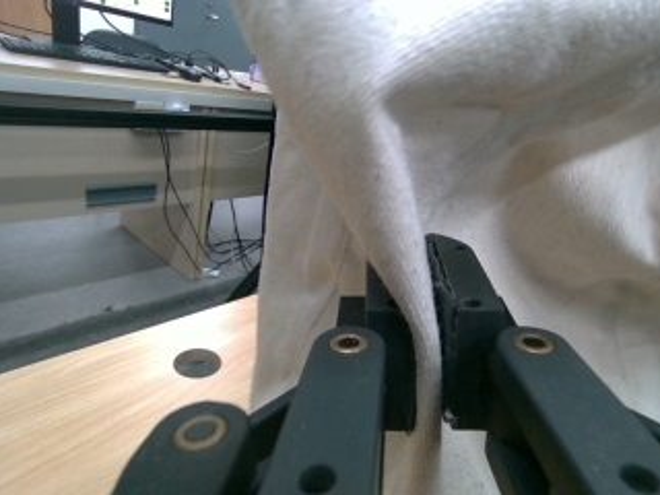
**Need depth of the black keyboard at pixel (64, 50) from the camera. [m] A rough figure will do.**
1.47 m

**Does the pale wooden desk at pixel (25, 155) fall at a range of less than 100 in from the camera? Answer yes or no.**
yes

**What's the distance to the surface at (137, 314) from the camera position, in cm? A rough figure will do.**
158 cm

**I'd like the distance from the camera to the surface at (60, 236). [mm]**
1959 mm

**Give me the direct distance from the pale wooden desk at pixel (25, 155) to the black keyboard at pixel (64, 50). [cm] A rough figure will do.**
41 cm

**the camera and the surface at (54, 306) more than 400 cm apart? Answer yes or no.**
no

